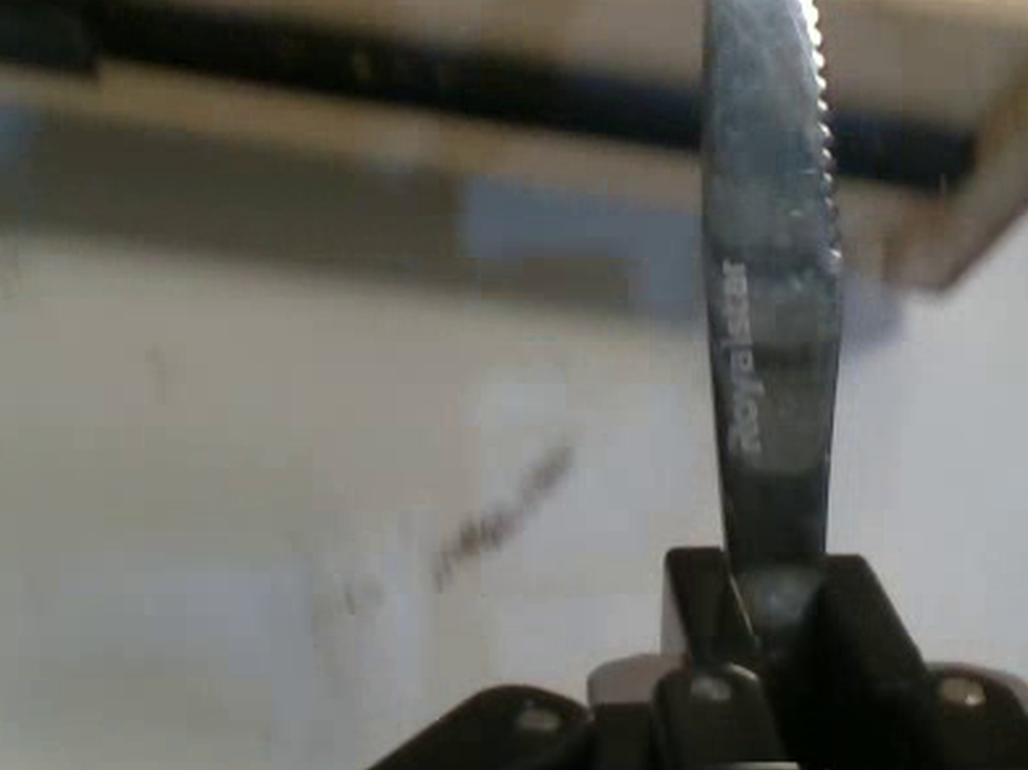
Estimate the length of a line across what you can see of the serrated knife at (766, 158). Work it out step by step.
Physical size ≈ 1.4 cm
Opposite edges: (702, 163), (831, 155)
Size in the image = √((831 − 702)² + (163 − 155)²) = 129 px
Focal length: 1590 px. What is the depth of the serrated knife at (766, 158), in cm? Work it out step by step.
Depth = focal length × physical size ÷ size in the image = 1590 × 1.4 ÷ 129 = 17.3 cm
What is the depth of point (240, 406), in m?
0.379
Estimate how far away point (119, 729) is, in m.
0.351
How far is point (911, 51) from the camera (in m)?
0.302
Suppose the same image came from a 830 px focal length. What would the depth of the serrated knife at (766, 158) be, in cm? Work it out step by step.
Depth = focal length × physical size ÷ size in the image = 830 × 1.4 ÷ 129 = 9.0 cm
